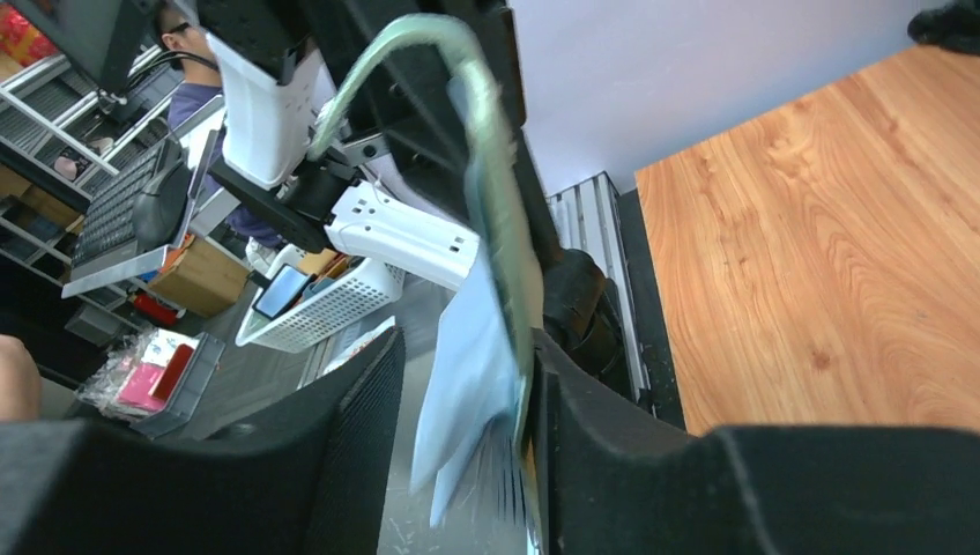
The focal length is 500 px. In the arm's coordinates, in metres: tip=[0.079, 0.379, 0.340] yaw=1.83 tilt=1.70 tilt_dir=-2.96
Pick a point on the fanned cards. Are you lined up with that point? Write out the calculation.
Fanned cards: at (468, 370)
Spot straight below the gripper: (465, 339)
Offset right in the image ≈ 0.001 m
Offset up in the image ≈ -0.012 m
Image right, in the arm's axes = (cos(yaw), sin(yaw)) = (cos(1.83), sin(1.83)) = (-0.256, 0.967)
Image up, in the arm's axes = (-sin(yaw), cos(yaw)) = (-0.967, -0.256)
Move = offset right · image right + offset up · image up = 0.001 · (-0.256, 0.967) + (-0.012) · (-0.967, -0.256) = (0.011, 0.004) m
Goal = tip + move = (0.079, 0.379) + (0.011, 0.004) = (0.090, 0.383) m
Length of the move = √(0.011² + 0.004²) = 0.012 m
Lined up (within 0.02 m)? 0.012 < 0.02, so yes
